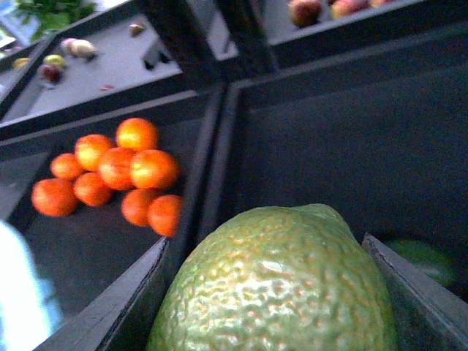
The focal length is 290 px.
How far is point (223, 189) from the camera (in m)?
0.488
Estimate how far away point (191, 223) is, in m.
0.464
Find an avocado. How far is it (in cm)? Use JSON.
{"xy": [281, 278], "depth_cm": 6.7}
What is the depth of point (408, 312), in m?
0.074
